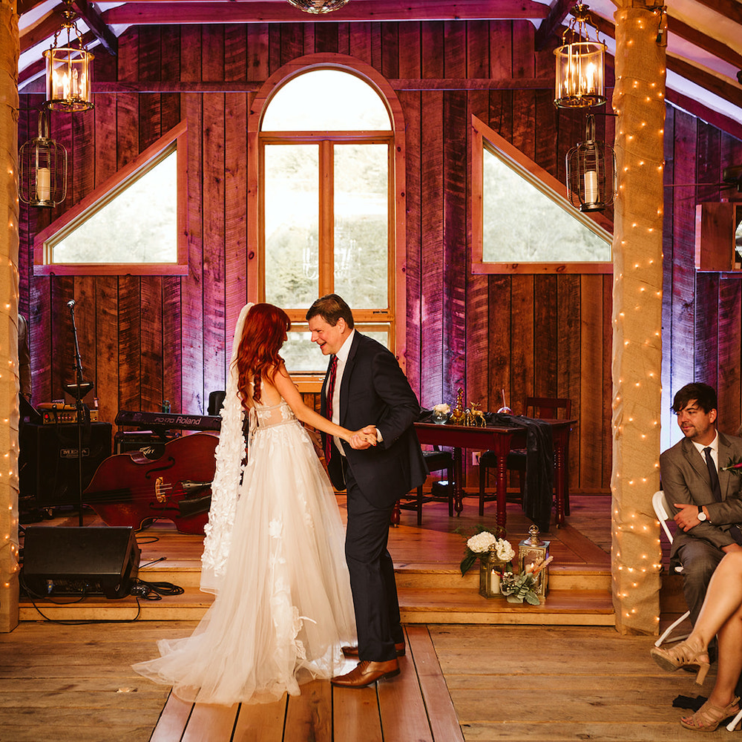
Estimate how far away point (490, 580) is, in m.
5.117
